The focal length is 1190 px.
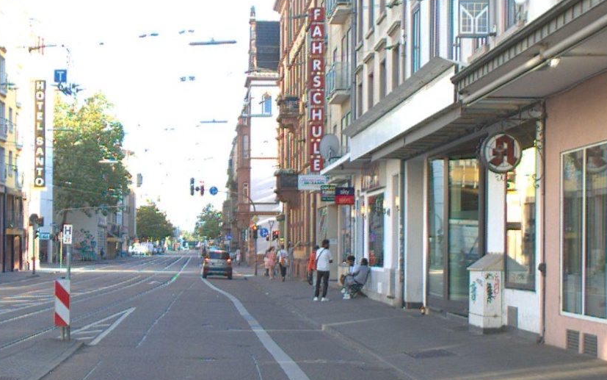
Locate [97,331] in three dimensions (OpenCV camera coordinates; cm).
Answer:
(-395, 260, 2252)

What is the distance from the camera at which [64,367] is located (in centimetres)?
1516

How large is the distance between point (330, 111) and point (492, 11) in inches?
1074

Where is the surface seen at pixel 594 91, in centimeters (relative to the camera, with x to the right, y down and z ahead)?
(384, -123, 1608)

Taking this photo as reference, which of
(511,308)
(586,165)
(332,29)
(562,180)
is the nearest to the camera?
(586,165)

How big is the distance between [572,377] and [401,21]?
18.9 metres

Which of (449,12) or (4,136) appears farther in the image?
(4,136)

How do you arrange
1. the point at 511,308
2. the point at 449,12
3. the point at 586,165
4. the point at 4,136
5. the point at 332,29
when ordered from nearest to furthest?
1. the point at 586,165
2. the point at 511,308
3. the point at 449,12
4. the point at 332,29
5. the point at 4,136

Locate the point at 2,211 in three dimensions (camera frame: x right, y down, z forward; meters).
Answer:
(-19.38, 1.29, 75.29)

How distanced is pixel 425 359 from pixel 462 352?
2.91 feet

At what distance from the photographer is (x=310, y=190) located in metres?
52.8

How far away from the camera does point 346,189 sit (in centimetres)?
4063

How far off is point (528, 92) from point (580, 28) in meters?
5.40

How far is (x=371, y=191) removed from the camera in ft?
121

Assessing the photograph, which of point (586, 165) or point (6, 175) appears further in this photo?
point (6, 175)

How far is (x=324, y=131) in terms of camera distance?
4904cm

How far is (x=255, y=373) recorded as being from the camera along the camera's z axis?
14.7 meters

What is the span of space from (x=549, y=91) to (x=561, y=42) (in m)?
5.11

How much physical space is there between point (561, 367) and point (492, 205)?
7.25 meters

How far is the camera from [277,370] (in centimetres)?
1531

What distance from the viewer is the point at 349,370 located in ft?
51.0

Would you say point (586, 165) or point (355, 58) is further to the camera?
point (355, 58)

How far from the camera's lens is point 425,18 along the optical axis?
28.5 meters
